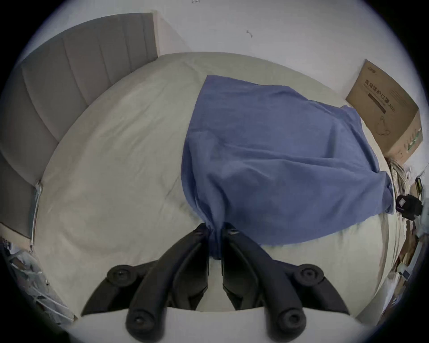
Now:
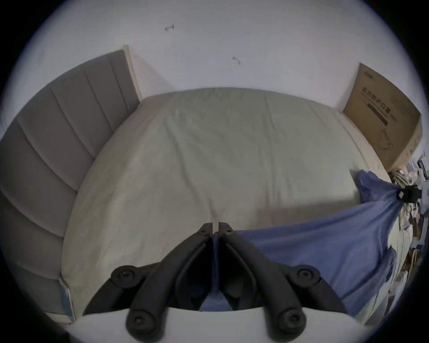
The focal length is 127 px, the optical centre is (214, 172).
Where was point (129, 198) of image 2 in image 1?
[143, 92]
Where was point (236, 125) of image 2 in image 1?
[242, 68]
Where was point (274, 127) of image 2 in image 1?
[274, 76]
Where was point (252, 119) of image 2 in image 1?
[256, 69]
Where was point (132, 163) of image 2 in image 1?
[150, 78]
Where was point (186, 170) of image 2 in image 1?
[198, 78]
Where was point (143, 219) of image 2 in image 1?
[153, 98]
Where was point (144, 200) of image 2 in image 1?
[157, 90]
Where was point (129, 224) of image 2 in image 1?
[138, 103]
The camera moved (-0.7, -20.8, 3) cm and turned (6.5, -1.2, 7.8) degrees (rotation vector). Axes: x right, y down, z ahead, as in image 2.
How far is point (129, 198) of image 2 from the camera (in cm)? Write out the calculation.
Same point in image 1: (143, 92)
Lens distortion: too large to triangulate
Depth by eye: about 24.1 cm
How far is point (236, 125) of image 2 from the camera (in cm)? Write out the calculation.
Same point in image 1: (242, 68)
Lens distortion: too large to triangulate
Depth by eye: about 37.5 cm
